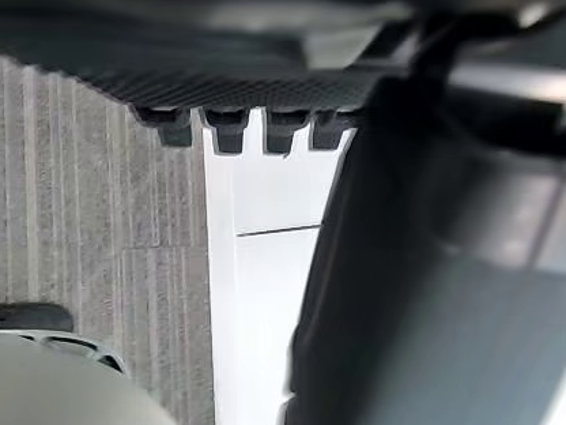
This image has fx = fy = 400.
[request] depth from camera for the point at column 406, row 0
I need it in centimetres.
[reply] about 4.6 centimetres
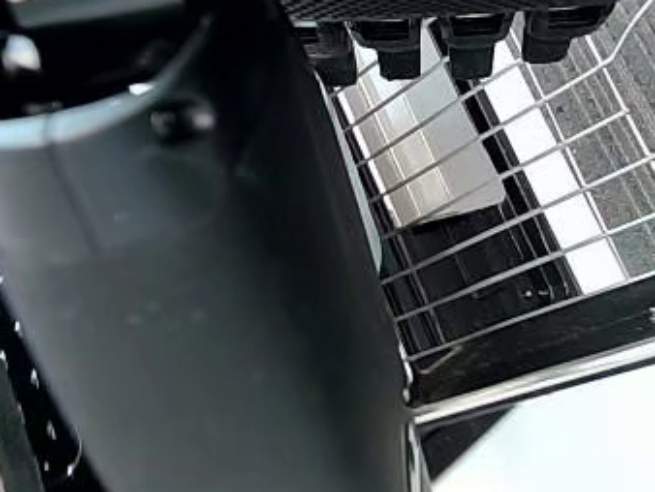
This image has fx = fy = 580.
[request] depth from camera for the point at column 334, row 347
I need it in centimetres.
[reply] about 6.2 centimetres
